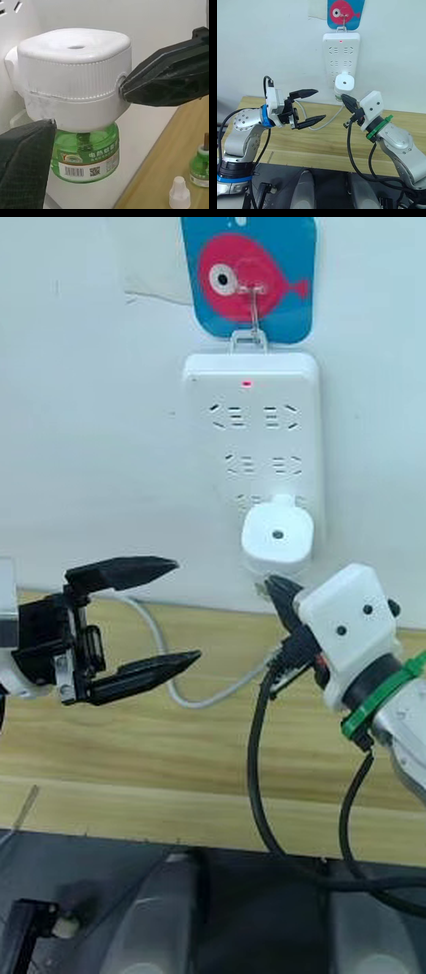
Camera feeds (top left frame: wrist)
[request] Determine whether the heater at (74, 76) is positioned at a distance of less than 80 mm from the camera. Yes or no?
[reply] no
[request] Based on this photo, what's the distance between the heater at (74, 76) and pixel (25, 4)?
[reply] 83 mm
[request] Using depth, how far is pixel (66, 84) from pixel (105, 67)?
[reply] 21 mm
[request] Depth reading at pixel (20, 182)?
[reply] 76 mm
[request] Give me the depth of pixel (66, 84).
[reply] 161 mm
